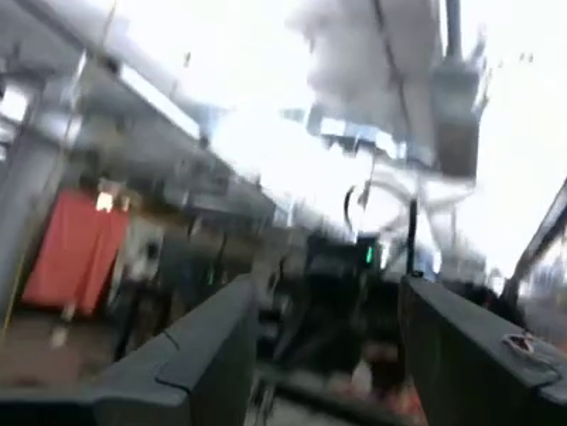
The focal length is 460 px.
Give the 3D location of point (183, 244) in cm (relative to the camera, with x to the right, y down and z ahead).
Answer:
(-95.3, 29.6, 436.1)

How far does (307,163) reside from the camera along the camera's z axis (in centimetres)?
483.6

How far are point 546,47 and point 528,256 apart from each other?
8.098 feet

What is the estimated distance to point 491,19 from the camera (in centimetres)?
270.4

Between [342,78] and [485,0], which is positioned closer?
[485,0]

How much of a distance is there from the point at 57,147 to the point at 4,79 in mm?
907

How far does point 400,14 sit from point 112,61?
249.0cm

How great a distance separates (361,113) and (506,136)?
116.9 cm

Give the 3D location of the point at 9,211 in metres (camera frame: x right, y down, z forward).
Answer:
(-2.898, -0.014, 4.831)

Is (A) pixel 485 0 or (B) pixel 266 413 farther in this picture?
(A) pixel 485 0

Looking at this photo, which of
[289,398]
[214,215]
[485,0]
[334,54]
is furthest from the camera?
[214,215]

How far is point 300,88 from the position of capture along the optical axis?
3798 mm

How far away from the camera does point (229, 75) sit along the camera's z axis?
12.725 ft

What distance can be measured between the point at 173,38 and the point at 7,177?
102.55 inches

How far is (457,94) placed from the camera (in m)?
3.367

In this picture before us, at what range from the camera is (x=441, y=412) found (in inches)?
3.27

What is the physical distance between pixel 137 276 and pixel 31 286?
1.142 m

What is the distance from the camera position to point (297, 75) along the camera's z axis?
3.665 metres

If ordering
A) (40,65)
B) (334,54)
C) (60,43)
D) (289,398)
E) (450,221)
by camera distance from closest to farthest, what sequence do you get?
(289,398), (334,54), (60,43), (40,65), (450,221)

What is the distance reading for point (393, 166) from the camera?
174.32 inches

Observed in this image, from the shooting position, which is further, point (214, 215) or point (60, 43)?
point (214, 215)

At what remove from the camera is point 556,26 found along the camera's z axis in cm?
263.4

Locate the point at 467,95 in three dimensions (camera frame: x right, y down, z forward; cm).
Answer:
(135.7, -86.6, 335.7)
